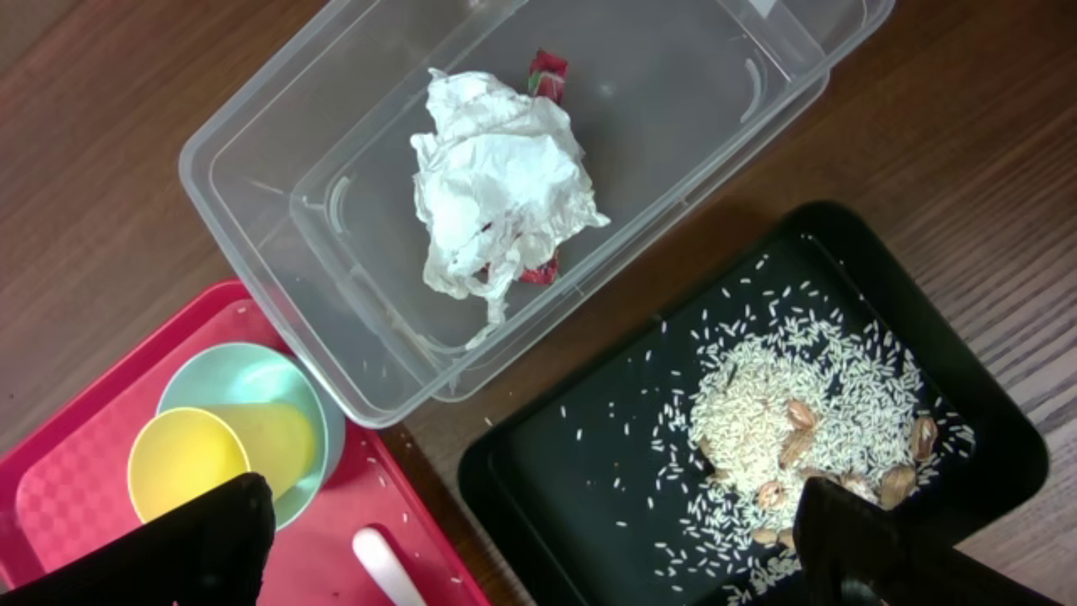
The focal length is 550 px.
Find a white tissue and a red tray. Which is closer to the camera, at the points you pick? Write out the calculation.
White tissue: at (502, 179), depth ≈ 31.2 cm
Red tray: at (64, 505), depth ≈ 40.2 cm
Depths: 31.2 < 40.2
Closer to the camera: white tissue
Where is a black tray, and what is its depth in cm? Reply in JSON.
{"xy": [544, 499], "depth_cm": 35.0}
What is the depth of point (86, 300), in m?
0.409
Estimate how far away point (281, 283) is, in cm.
28.4
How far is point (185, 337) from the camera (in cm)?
38.7
